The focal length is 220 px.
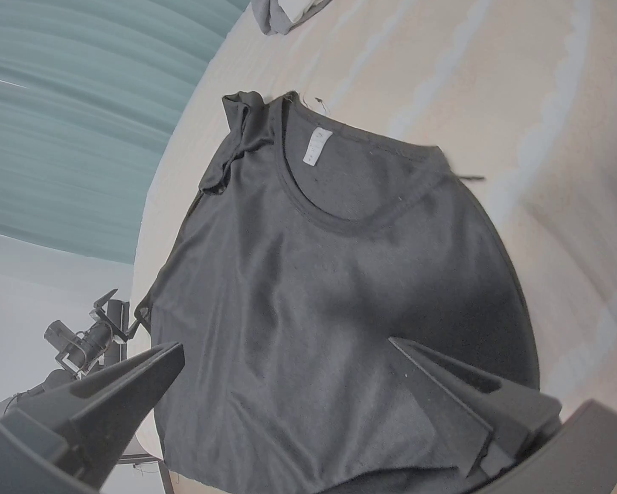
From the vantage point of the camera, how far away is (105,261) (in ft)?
5.93

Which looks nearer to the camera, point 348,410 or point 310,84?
point 348,410

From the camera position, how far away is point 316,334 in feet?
0.46

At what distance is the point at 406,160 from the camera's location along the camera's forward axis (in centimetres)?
12.1

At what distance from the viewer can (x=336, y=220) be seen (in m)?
0.15

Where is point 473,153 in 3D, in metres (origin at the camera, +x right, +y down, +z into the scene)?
(0.089, -0.047, 0.098)

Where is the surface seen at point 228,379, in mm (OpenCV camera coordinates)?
(-75, 132, 191)

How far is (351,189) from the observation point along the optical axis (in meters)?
0.14

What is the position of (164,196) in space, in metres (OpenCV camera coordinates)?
(-0.507, -0.176, 0.665)

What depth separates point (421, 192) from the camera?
11.1cm

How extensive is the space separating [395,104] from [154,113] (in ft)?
5.43

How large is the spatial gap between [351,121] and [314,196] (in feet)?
0.21

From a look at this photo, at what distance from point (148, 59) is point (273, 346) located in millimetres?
1646

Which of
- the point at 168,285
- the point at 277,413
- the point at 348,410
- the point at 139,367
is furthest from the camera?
the point at 168,285

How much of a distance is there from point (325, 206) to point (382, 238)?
5.0cm

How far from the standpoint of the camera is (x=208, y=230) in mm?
290

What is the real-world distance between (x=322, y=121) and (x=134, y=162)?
5.942 feet

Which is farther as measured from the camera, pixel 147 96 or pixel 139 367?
pixel 147 96

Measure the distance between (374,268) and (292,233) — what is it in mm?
72

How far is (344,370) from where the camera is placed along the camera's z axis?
0.12m

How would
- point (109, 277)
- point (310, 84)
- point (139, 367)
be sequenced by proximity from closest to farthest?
1. point (139, 367)
2. point (310, 84)
3. point (109, 277)

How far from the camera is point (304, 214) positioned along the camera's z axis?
0.17 meters

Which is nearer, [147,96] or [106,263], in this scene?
[147,96]
